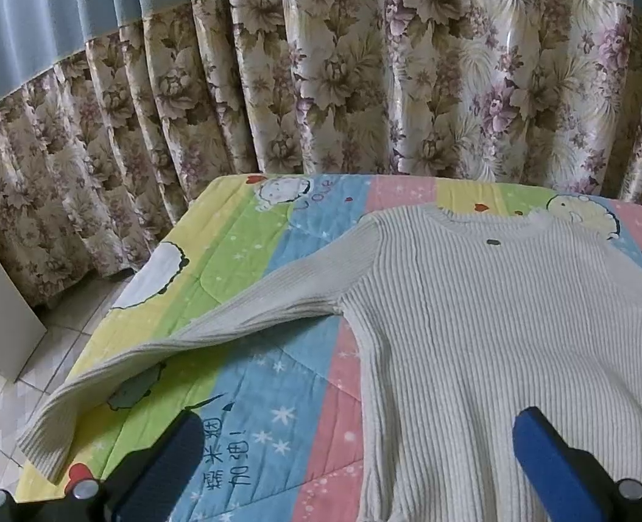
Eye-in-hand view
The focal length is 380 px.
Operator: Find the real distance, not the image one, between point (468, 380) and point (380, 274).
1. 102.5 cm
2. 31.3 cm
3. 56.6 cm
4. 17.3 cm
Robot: 4
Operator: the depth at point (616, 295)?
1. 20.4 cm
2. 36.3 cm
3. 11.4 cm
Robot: 2
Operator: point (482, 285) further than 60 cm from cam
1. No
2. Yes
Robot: 1
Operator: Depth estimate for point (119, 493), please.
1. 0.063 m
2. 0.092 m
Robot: 1
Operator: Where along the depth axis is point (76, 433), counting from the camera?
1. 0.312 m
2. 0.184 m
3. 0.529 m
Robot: 1
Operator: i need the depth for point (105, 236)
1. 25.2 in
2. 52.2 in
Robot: 2
